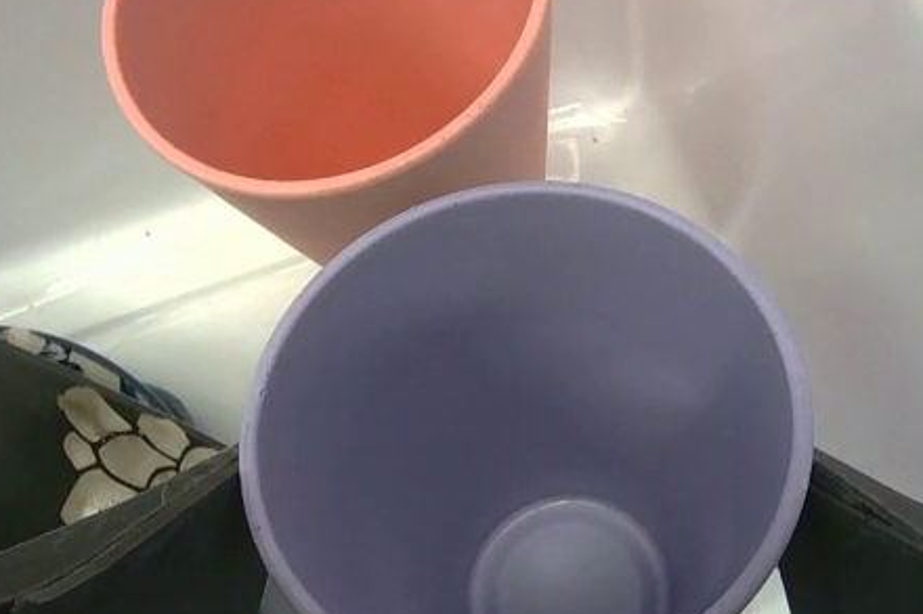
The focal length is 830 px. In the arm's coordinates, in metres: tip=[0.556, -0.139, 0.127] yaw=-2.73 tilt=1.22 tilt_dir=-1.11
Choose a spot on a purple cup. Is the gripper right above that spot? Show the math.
Purple cup: at (525, 451)
Where the gripper would land: (544, 495)
Gap right in the image ≈ -0.003 m
Gap up in the image ≈ 0.009 m
Image right, in the arm's axes = (cos(yaw), sin(yaw)) = (cos(-2.73), sin(-2.73)) = (-0.916, -0.400)
Image up, in the arm's axes = (-sin(yaw), cos(yaw)) = (0.400, -0.916)
Move = gap right * image right + gap up * image up = -0.003 * (-0.916, -0.400) + 0.009 * (0.400, -0.916) = (0.006, -0.007) m
New position = tip + move = (0.556, -0.139) + (0.006, -0.007) = (0.562, -0.146) m
Distance to move = sqrt(0.006^2 + (-0.007)^2) = 0.009 m
Lined up (within 0.02 m)? 0.009 < 0.02, so yes
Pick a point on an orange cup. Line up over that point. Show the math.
Orange cup: at (330, 5)
Where the gripper would land: (544, 495)
Gap right in the image ≈ -0.047 m
Gap up in the image ≈ 0.111 m
Image right, in the arm's axes = (cos(yaw), sin(yaw)) = (cos(-2.73), sin(-2.73)) = (-0.916, -0.400)
Image up, in the arm's axes = (-sin(yaw), cos(yaw)) = (0.400, -0.916)
Move = gap right * image right + gap up * image up = -0.047 * (-0.916, -0.400) + 0.111 * (0.400, -0.916) = (0.087, -0.083) m
New position = tip + move = (0.556, -0.139) + (0.087, -0.083) = (0.643, -0.222) m
Distance to move = sqrt(0.087^2 + (-0.083)^2) = 0.120 m
Lined up to begin with (within 0.02 m)? 0.120 >= 0.02, so no
